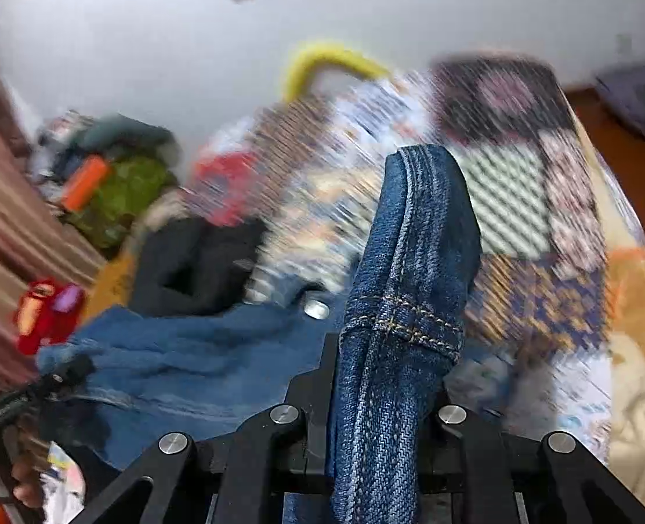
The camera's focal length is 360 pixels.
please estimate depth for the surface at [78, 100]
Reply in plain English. The surface at [78, 100] has a depth from the camera of 59.1 in.
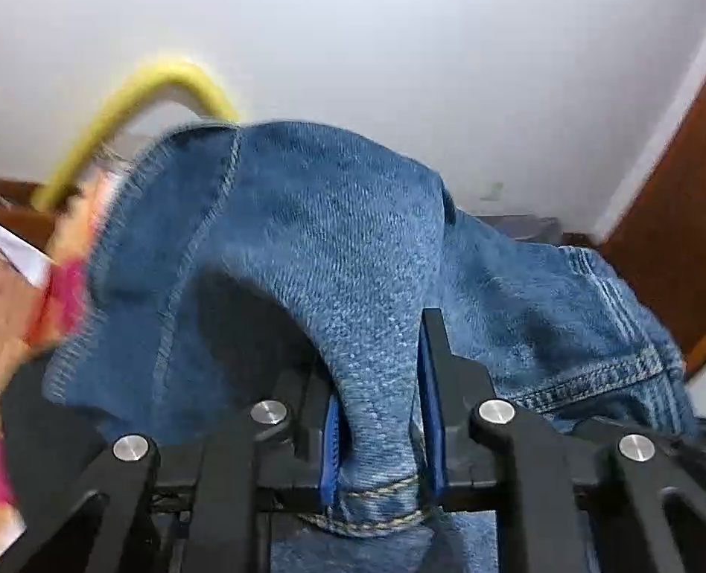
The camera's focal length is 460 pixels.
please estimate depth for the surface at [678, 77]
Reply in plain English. The surface at [678, 77] has a depth from the camera of 65.1 in.
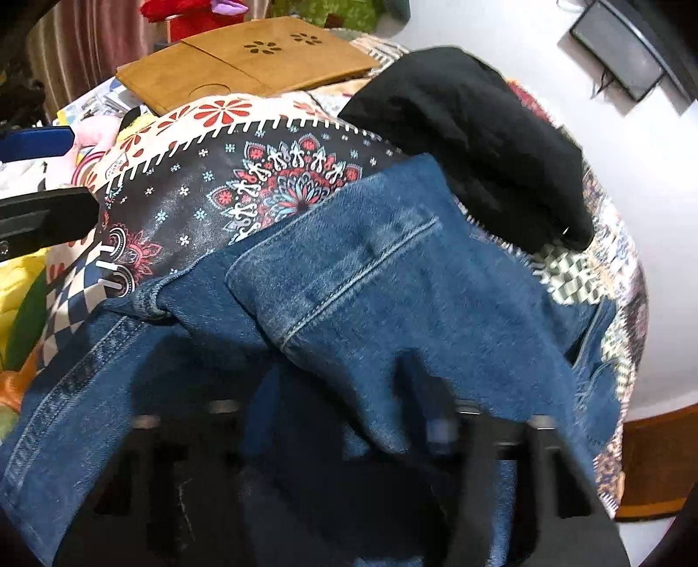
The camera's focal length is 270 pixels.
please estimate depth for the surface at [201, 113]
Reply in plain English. The surface at [201, 113] has a depth from the camera of 5.4 in.
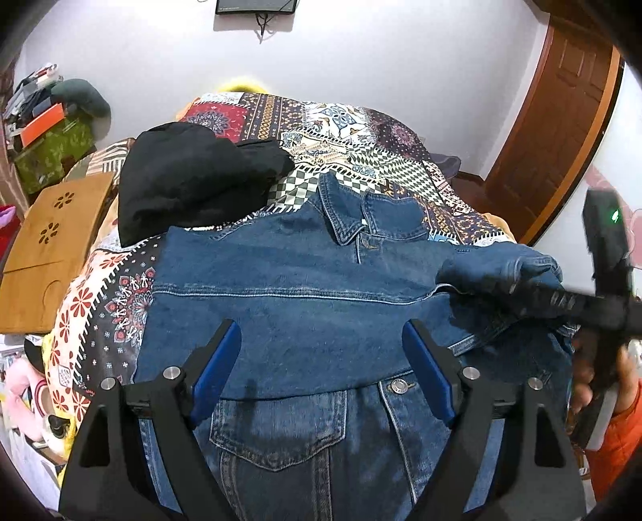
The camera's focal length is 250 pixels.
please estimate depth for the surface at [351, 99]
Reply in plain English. The surface at [351, 99] has a depth from the camera of 50.6 in.
